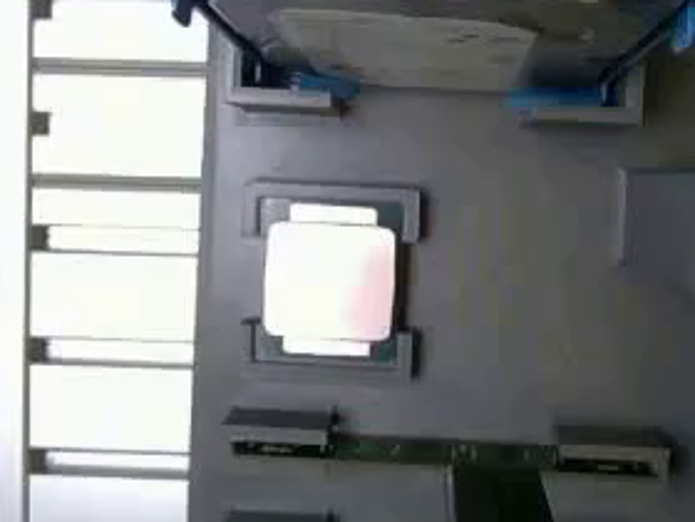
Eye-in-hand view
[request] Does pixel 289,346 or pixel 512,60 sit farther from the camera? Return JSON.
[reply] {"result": "pixel 289,346"}
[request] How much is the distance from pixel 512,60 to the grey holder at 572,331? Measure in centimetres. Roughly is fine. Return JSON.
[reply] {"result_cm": 11}
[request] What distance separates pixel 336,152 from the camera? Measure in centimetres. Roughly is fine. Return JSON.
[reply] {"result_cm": 33}
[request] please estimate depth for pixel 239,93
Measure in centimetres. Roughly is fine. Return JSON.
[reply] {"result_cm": 30}
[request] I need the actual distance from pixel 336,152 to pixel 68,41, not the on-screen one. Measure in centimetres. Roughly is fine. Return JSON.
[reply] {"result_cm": 10}
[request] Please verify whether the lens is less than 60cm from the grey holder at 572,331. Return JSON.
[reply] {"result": true}
